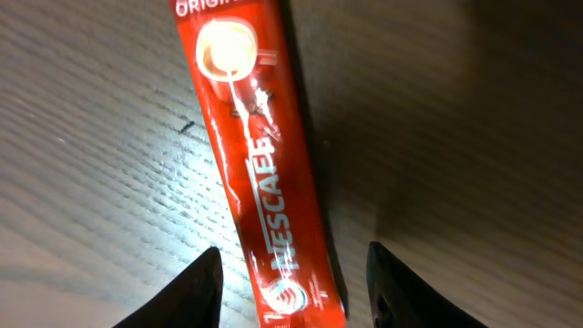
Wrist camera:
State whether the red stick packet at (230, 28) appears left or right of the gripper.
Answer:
left
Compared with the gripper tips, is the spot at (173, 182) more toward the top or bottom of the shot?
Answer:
top
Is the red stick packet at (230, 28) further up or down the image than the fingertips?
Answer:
up
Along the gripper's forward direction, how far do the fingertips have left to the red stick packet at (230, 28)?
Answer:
~1.8 centimetres
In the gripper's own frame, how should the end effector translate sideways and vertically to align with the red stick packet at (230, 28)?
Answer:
left by 1.6 centimetres, then up by 7.1 centimetres
